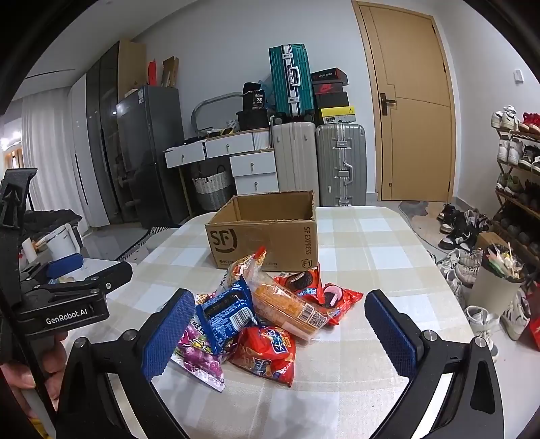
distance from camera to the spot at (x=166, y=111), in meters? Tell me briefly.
1.74 meters.

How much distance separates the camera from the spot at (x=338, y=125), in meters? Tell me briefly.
About 1.38 meters.

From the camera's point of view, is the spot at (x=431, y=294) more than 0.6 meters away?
No.

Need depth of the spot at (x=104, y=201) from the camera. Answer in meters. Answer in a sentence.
It's about 2.28 meters away.

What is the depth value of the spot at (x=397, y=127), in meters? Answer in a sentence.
Its depth is about 1.68 meters.

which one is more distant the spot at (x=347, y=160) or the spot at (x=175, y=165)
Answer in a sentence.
My answer is the spot at (x=175, y=165).

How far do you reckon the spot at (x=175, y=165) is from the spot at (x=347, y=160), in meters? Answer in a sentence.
I'd say 1.56 meters.

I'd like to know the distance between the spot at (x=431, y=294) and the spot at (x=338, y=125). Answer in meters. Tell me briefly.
Roughly 1.43 meters.

